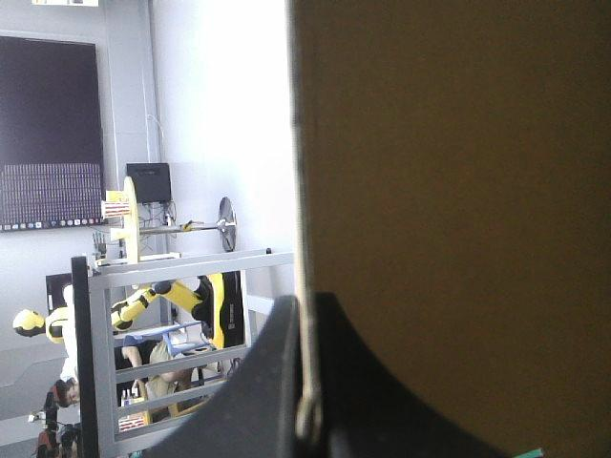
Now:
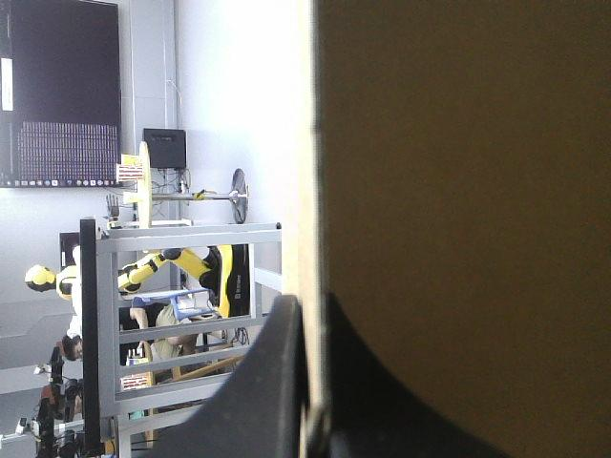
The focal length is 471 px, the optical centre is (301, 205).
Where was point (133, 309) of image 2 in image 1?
[125, 348]
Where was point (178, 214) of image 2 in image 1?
[165, 247]
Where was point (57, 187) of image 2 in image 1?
[41, 229]
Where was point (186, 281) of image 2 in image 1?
[177, 315]
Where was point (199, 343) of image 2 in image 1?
[194, 379]
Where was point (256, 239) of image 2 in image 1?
[247, 264]
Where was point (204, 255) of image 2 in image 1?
[195, 286]
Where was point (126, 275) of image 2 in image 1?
[117, 313]
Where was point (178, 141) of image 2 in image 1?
[161, 174]
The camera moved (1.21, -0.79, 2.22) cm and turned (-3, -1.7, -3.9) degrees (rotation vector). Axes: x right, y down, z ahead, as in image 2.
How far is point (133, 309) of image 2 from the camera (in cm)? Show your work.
Match in image 1: (125, 348)
Lens distortion: small
Corrected for the turn = (125, 348) rotated by (3, 1.7, 3.9) degrees = (135, 309)
Parallax in x = 135 - 133 = 2 px, too small to triangulate
Depth ≈ 416.0 cm
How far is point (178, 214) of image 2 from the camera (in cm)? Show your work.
Match in image 1: (165, 247)
Lens distortion: small
Corrected for the turn = (165, 247) rotated by (3, 1.7, 3.9) degrees = (179, 213)
Parallax in x = 179 - 178 = 1 px, too small to triangulate
Depth ≈ 549.6 cm
